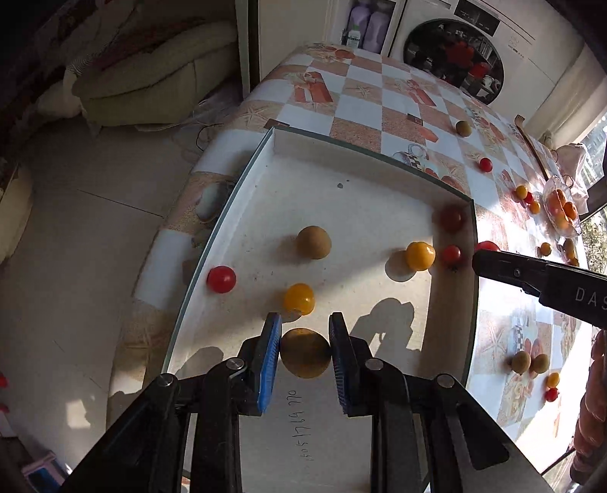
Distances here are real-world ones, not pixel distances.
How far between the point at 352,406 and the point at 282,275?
0.122 m

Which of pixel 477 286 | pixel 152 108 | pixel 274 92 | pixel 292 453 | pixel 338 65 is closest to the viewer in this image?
pixel 292 453

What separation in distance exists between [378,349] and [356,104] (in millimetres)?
303

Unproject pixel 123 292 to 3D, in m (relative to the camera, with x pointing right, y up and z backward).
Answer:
(-0.680, -0.163, -0.687)

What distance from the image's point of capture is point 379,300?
0.577 ft

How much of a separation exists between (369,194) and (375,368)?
17.3cm

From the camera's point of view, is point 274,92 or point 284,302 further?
point 274,92

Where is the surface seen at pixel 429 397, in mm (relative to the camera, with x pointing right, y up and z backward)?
(45, -53, -62)

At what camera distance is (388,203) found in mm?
214

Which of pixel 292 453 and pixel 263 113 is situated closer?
pixel 292 453

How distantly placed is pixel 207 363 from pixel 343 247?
0.462ft

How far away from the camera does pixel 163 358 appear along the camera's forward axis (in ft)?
0.472

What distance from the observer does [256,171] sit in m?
0.199

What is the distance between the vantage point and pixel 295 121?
0.250 metres

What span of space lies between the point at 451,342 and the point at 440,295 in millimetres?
45

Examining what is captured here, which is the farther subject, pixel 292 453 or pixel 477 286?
pixel 477 286

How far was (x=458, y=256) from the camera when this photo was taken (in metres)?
0.179

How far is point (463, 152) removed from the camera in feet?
0.888

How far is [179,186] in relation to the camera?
863mm

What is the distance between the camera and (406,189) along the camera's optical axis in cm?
21.5

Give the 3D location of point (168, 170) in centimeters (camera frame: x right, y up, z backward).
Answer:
(-60.3, 34.7, -89.2)

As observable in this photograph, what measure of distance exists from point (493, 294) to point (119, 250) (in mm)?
1100

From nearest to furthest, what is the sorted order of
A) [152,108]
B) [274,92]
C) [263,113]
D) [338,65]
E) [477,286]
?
1. [477,286]
2. [263,113]
3. [274,92]
4. [338,65]
5. [152,108]
